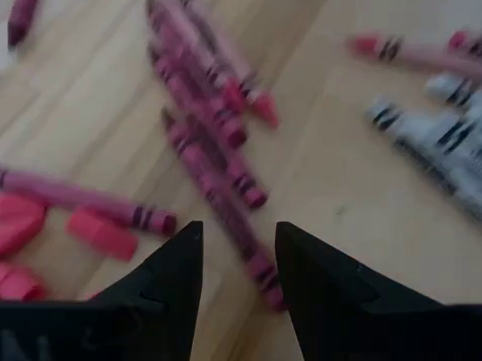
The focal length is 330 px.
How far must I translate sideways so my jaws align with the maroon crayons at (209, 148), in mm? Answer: left 11
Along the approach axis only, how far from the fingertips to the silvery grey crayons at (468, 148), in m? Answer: 0.03
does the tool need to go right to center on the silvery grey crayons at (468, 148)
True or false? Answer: True.
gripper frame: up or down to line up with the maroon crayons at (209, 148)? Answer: up
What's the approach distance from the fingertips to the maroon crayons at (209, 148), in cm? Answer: 3
